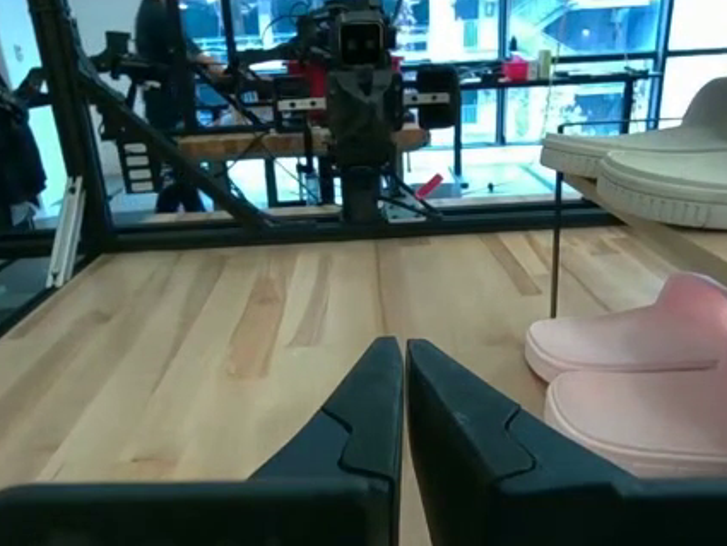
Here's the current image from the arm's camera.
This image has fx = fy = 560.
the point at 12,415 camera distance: 42.1 centimetres.
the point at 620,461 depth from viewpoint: 32.5 centimetres.
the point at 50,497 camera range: 3.5 centimetres.
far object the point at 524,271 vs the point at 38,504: The point at 524,271.
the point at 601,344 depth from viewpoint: 42.8 centimetres.
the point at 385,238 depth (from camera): 75.8 centimetres.
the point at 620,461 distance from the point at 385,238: 47.6 centimetres.
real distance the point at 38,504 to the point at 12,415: 46.8 centimetres.
